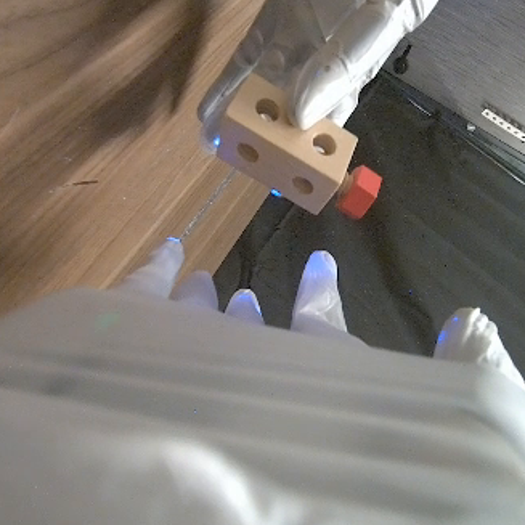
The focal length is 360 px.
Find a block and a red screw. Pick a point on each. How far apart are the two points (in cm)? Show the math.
Block: at (288, 146), depth ≈ 16.7 cm
Red screw: at (360, 191), depth ≈ 18.3 cm
Gap in the image plane ≈ 4.1 cm
Depth gap = 18.3 - 16.7 = 1.6 cm
Distance = √(gap in the image plane² + depth gap²) = √(4.1² + 1.6²) = 4.4 cm
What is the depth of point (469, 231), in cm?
92.1
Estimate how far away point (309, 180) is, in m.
0.175
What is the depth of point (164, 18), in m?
0.215
